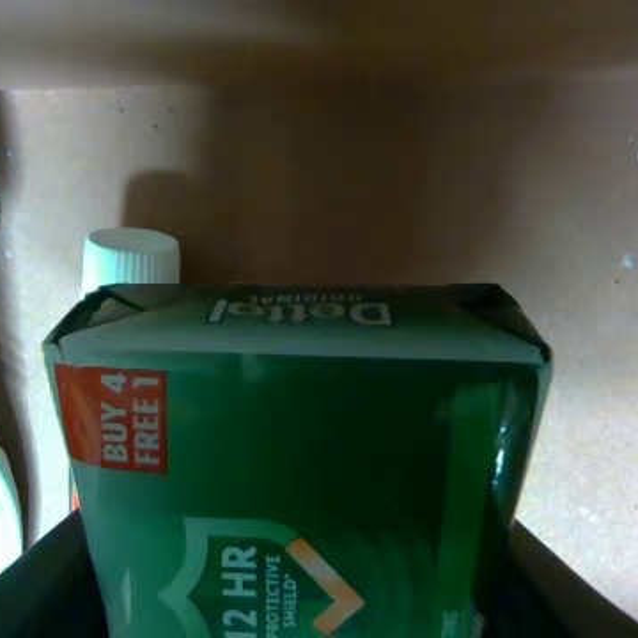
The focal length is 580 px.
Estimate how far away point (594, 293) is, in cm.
11.0
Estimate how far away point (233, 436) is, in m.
0.061
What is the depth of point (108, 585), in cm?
6.7
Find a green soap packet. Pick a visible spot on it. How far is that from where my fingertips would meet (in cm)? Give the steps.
Where the fingertips would meet: pixel (292, 527), depth ≈ 9.5 cm
Green soap packet: pixel (296, 422), depth ≈ 6.0 cm
Forward = object depth − fingertip depth = 6.0 − 9.5 = -3.5 cm
Right of the fingertips ≈ 0.0 cm
Down from the fingertips ≈ -2.4 cm
Distance = √(forward² + right² + down²) = √((-3.5)² + 0.0² + (-2.4)²) = 4.2 cm
